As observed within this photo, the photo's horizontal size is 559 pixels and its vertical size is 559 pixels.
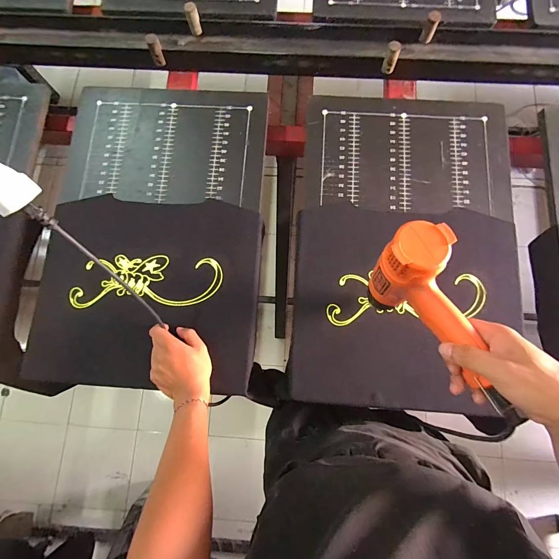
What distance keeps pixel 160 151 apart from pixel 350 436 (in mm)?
626

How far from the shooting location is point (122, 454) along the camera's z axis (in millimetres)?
1407

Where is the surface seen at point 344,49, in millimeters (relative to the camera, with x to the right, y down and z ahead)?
(144, -510, 675)

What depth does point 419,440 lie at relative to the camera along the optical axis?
0.489m

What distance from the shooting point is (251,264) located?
0.571m

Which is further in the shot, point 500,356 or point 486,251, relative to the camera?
point 486,251

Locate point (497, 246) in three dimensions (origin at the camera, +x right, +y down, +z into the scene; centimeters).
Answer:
(40.8, -6.2, 57.0)

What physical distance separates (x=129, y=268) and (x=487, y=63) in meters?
0.862

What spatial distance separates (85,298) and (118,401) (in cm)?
109.5

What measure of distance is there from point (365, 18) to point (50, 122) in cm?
74.0

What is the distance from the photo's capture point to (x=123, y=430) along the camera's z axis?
1433mm

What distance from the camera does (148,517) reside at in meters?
0.316

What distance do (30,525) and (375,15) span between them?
204.0cm

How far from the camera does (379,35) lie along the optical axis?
26.29 inches

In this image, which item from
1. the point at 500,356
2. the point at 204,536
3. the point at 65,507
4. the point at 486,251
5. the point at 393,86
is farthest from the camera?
the point at 65,507

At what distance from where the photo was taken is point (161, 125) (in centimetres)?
63.2

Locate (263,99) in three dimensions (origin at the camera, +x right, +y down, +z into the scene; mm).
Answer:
(-34, -382, 646)

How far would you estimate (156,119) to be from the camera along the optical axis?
0.635 metres

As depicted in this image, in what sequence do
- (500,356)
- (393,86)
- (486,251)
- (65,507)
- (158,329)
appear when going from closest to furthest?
(500,356) < (158,329) < (486,251) < (393,86) < (65,507)

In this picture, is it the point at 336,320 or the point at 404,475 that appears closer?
the point at 404,475

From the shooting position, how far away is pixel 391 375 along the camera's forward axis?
524 millimetres

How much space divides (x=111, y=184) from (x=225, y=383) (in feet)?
1.473

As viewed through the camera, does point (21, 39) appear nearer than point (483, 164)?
No
